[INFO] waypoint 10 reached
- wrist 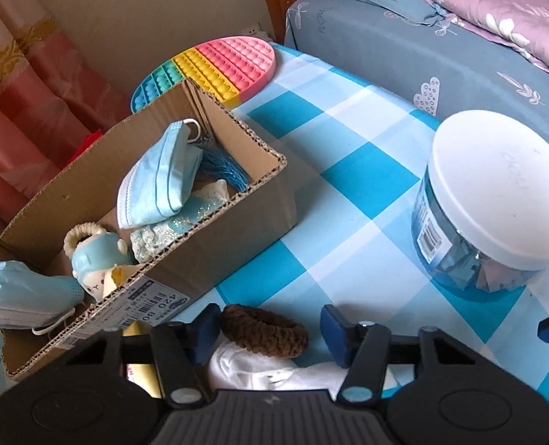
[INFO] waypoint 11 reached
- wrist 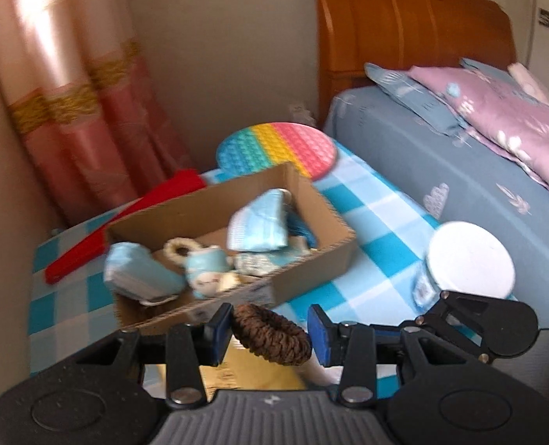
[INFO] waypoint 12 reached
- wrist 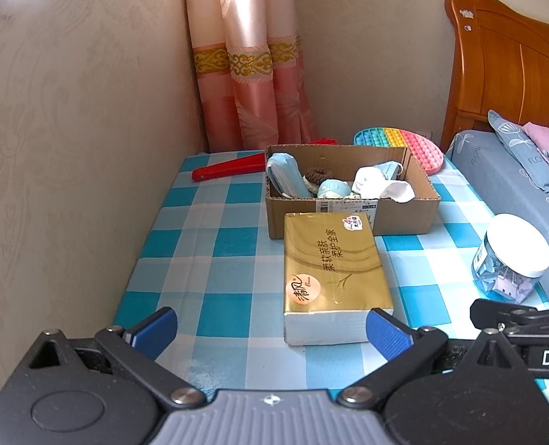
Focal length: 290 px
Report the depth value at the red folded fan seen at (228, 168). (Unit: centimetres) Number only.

51.3

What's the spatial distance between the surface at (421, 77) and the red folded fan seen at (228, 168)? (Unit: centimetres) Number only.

104.5

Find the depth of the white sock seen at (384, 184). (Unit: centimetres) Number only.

33.5

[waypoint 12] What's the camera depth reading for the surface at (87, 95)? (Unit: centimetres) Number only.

24.9

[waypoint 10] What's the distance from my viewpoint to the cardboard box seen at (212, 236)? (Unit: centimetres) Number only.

14.9

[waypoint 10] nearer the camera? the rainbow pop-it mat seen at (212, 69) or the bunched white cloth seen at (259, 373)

bunched white cloth

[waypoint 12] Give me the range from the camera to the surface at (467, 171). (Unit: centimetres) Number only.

92.7

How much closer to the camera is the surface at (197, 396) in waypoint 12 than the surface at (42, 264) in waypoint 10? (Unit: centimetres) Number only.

16.0

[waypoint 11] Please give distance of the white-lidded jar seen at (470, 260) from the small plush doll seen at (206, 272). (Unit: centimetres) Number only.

25.3

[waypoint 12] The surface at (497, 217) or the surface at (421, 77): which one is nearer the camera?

surface at (497, 217)

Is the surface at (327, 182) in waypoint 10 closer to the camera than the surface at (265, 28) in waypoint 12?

Yep.

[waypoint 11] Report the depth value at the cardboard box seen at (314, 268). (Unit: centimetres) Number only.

26.5

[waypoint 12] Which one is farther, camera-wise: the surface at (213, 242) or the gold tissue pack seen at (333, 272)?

surface at (213, 242)

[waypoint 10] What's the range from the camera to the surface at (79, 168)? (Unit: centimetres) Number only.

19.6

